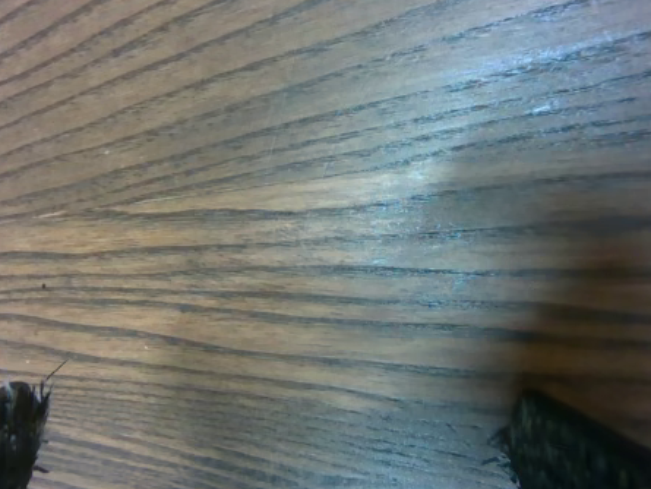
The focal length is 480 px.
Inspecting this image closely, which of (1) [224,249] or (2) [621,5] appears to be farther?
(1) [224,249]

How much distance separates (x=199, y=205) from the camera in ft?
0.407

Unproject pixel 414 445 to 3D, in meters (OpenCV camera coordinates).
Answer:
(0.020, 0.046, 0.111)

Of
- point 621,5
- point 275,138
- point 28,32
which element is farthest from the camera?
point 28,32

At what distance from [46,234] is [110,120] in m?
0.045

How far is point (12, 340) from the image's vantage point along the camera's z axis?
155 millimetres

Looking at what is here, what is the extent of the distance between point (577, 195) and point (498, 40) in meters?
0.034

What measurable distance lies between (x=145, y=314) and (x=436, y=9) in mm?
107

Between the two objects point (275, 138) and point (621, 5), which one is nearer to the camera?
point (621, 5)

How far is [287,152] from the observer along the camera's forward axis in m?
0.114

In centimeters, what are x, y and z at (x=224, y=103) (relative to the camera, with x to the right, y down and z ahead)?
(-2.6, -3.6, 11.9)

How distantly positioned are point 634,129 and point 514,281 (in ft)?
0.115

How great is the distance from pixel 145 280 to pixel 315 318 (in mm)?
52

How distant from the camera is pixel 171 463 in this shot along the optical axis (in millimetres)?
136

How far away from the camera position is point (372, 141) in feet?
0.352

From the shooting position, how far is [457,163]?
0.102m

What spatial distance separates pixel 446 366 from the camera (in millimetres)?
107

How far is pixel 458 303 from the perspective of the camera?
10.5 centimetres

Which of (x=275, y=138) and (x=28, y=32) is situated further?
(x=28, y=32)

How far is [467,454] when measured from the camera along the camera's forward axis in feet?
0.351

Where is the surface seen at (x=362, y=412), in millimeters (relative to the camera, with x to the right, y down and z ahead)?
(8, 40, 114)

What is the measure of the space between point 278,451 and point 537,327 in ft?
0.230

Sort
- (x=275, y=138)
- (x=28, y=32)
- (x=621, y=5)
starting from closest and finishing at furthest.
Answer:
(x=621, y=5), (x=275, y=138), (x=28, y=32)
